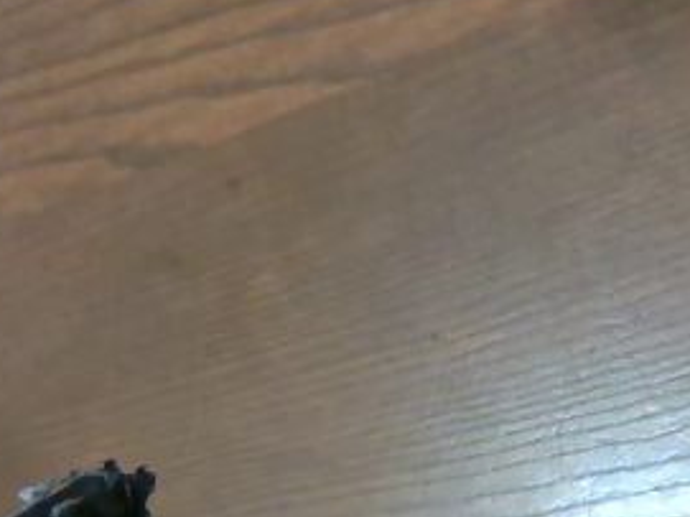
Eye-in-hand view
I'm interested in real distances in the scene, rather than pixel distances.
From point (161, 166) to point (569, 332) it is 6 in.
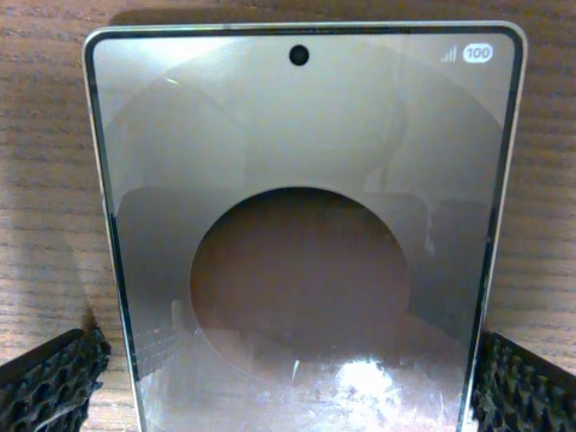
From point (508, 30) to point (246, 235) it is 2 in.
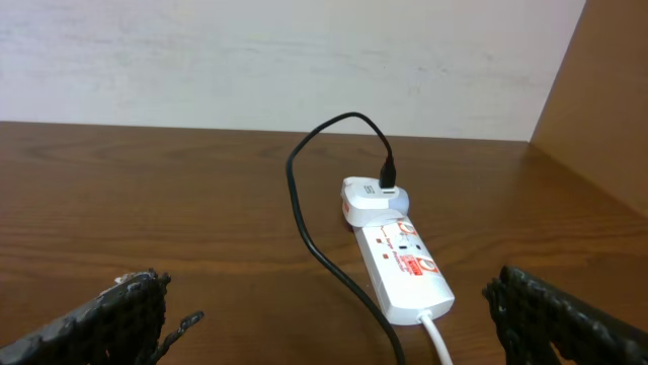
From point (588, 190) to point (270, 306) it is 22 in.
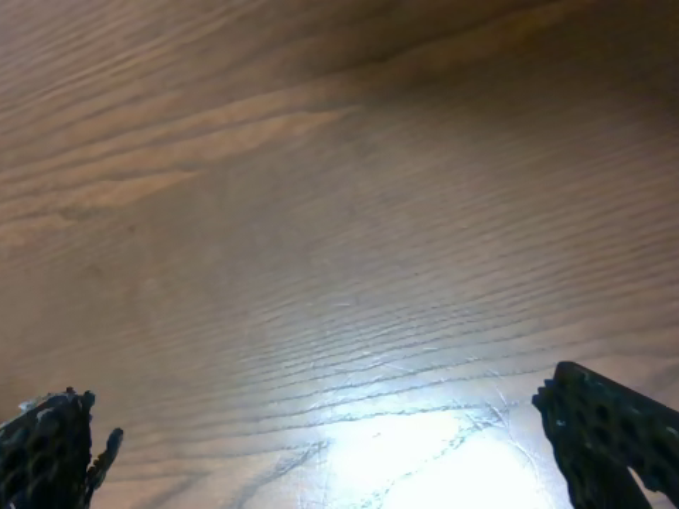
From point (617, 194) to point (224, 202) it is 8 in.
